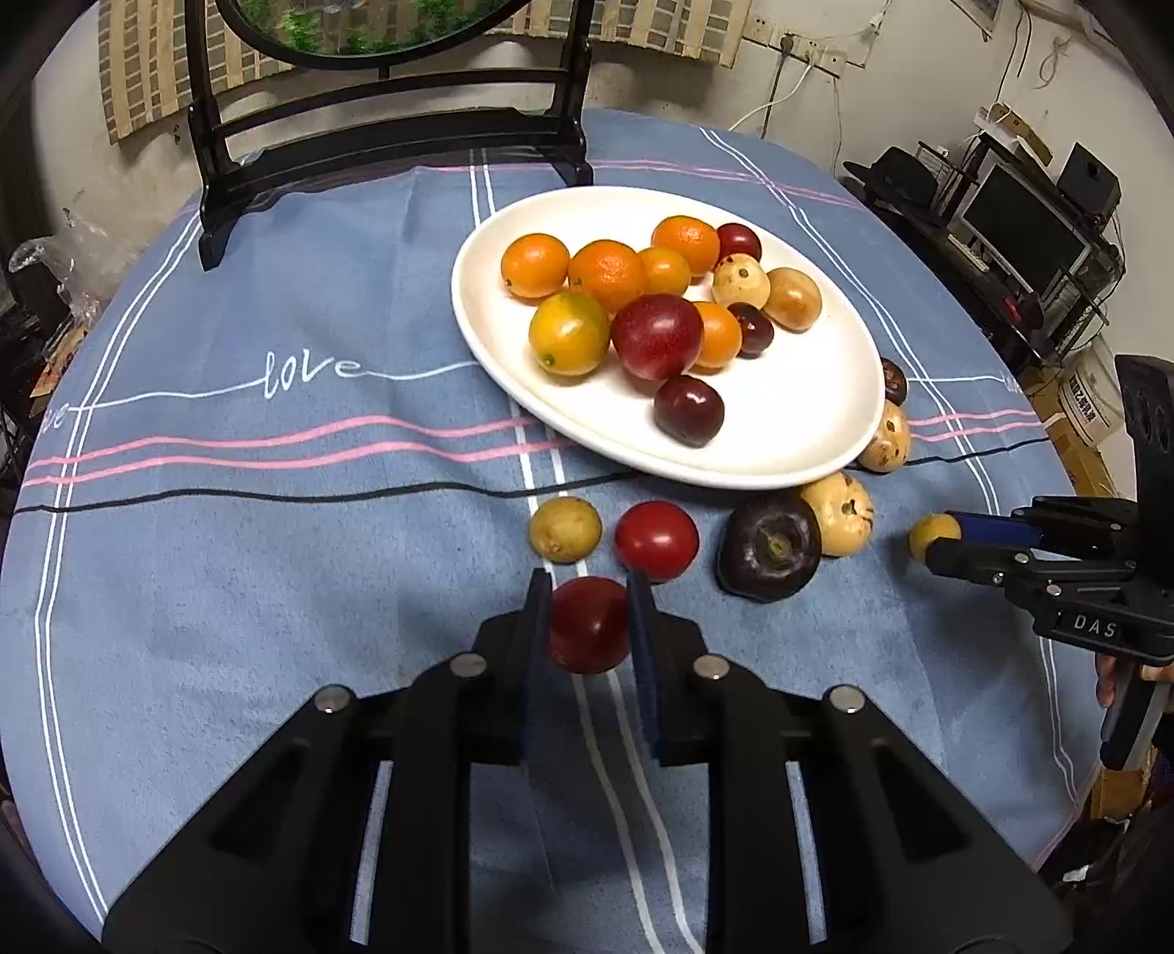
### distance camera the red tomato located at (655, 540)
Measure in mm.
164

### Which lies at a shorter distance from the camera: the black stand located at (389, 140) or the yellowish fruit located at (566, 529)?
yellowish fruit

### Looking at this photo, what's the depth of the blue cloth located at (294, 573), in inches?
6.0

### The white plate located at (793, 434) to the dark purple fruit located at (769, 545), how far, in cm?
7.9

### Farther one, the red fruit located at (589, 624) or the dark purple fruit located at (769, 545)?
dark purple fruit

